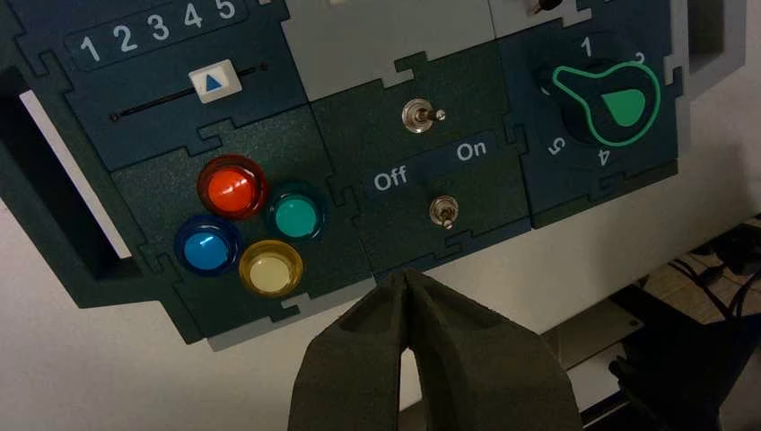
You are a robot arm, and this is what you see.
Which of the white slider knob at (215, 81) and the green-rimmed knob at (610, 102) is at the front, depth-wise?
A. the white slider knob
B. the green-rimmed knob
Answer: A
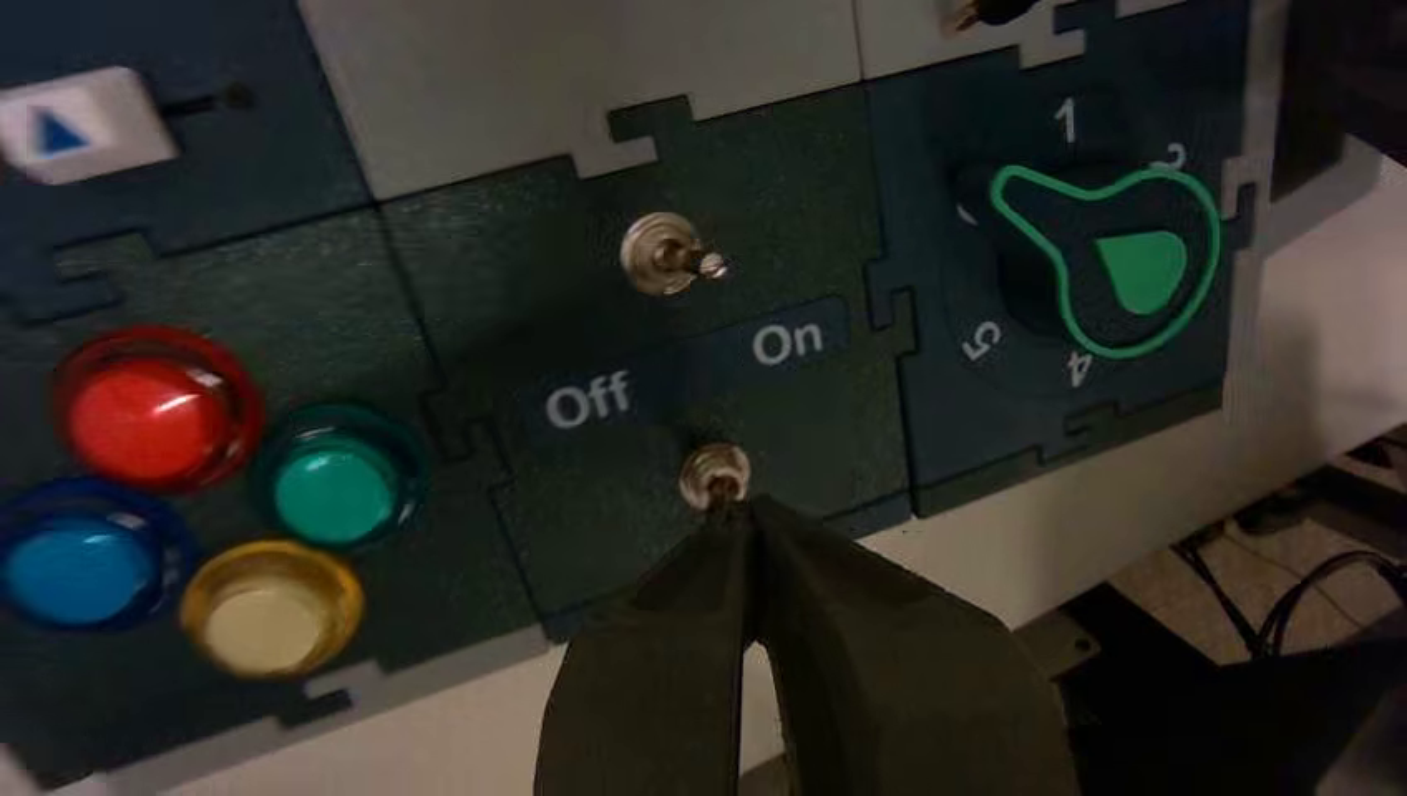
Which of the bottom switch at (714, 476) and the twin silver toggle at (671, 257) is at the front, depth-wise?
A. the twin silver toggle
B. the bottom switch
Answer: A
